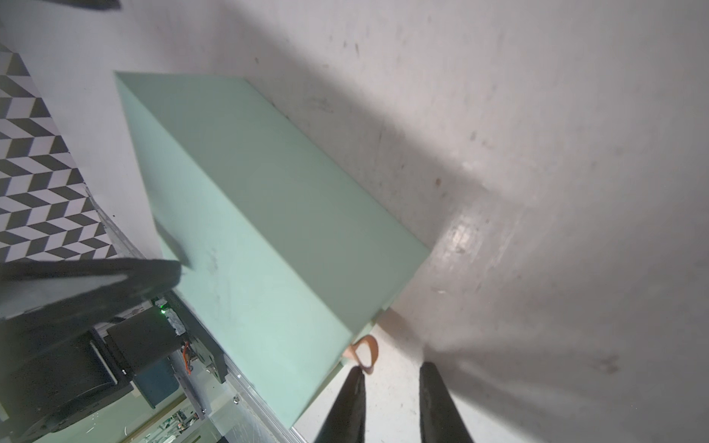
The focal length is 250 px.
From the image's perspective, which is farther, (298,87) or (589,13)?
(298,87)

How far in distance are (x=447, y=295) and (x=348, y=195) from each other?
40 millimetres

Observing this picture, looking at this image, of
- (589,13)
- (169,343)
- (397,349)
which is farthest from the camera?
(169,343)

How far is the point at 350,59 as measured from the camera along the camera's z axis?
0.212ft

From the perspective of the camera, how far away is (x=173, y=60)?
0.12 meters

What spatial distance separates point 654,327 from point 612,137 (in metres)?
0.04

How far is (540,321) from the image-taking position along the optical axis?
59mm

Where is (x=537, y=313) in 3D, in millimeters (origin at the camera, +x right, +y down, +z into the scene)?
(45, 21, 59)

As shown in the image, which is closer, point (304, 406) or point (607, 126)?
point (607, 126)

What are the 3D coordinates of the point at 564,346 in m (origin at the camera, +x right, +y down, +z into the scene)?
(0.051, 0.028, 0.058)

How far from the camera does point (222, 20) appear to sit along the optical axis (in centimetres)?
8.7

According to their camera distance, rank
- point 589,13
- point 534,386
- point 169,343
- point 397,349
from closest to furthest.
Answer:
1. point 589,13
2. point 534,386
3. point 397,349
4. point 169,343

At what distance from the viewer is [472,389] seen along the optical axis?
3.13 inches

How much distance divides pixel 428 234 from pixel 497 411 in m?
0.06

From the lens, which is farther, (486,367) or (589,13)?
(486,367)

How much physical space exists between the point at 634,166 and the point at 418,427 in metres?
0.11

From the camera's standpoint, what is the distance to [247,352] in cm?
9.6

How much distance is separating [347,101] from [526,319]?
7.0cm

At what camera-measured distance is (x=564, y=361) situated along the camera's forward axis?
0.06 m

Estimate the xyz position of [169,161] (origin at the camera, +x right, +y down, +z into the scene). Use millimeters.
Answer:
(-54, -16, 78)

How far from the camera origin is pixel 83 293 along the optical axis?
3.33 inches

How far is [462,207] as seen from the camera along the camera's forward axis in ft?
0.20

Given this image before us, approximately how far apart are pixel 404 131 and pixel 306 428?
0.22 metres
